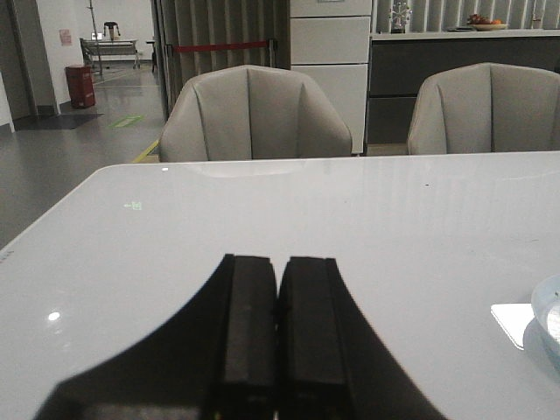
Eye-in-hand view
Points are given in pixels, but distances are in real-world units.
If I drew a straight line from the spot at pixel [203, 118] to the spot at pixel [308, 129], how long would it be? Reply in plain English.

A straight line from the spot at pixel [203, 118] to the spot at pixel [308, 129] would be 11.0 inches long.

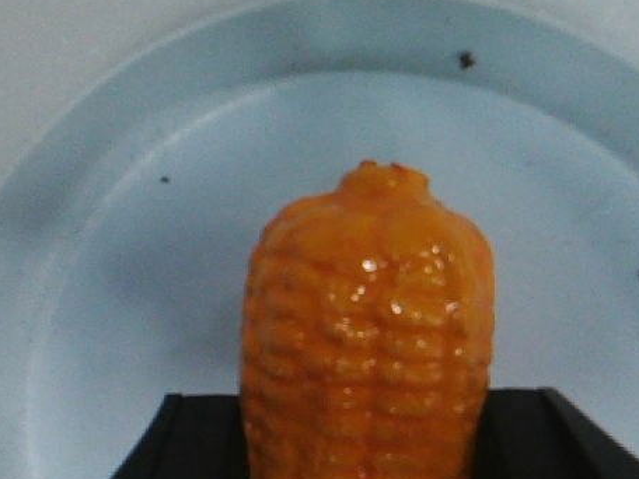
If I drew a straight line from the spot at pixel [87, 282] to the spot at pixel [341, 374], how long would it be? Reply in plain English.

A straight line from the spot at pixel [87, 282] to the spot at pixel [341, 374] would be 3.4 inches long.

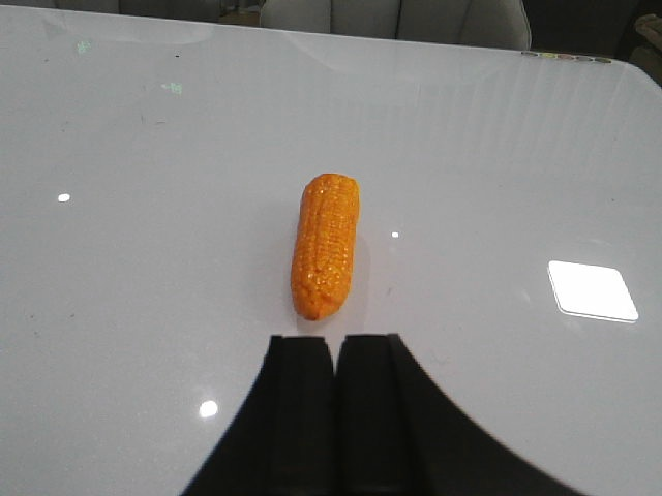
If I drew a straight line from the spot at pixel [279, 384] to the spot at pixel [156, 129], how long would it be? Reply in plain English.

A straight line from the spot at pixel [279, 384] to the spot at pixel [156, 129] would be 19.1 inches long.

